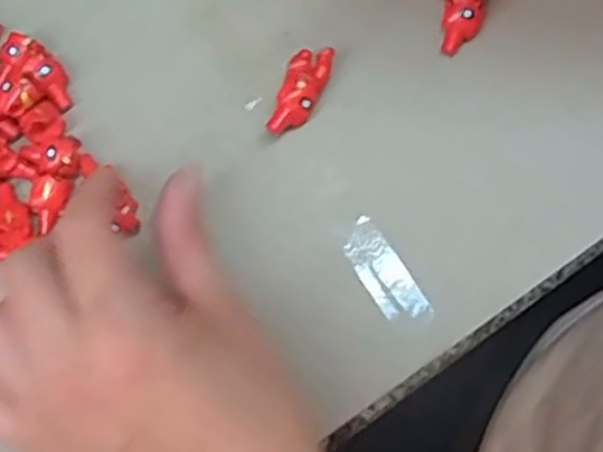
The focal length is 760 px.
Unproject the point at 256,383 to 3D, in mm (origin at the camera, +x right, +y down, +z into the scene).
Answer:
(-15, 51, 259)

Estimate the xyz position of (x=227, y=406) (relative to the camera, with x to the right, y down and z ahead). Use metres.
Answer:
(-0.023, 0.054, 0.239)

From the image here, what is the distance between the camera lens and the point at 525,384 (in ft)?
1.288

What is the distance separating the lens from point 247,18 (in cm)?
33.8

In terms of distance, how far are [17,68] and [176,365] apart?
16.4 centimetres

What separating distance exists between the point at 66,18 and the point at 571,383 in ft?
0.935

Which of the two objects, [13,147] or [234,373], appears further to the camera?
[13,147]

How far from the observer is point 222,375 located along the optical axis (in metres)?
0.245

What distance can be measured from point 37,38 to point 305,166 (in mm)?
137

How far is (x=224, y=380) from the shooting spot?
244mm

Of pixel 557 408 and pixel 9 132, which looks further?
pixel 557 408

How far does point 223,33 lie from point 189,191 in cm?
9.3

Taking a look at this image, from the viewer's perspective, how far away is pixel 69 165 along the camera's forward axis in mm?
308

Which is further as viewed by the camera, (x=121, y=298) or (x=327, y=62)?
(x=327, y=62)

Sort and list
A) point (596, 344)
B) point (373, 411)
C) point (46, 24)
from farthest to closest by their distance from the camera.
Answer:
point (596, 344) > point (46, 24) > point (373, 411)

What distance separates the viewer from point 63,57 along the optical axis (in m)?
0.330

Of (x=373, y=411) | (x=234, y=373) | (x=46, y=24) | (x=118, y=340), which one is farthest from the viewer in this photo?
(x=46, y=24)

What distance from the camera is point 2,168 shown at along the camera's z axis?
1.003 feet

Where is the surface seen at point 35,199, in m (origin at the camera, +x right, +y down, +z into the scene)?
(-0.109, -0.011, 0.306)

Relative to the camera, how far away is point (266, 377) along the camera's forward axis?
0.266 meters

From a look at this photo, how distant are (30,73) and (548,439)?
0.280 meters

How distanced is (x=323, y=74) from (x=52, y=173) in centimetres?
12.0

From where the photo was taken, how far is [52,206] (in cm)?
30.7
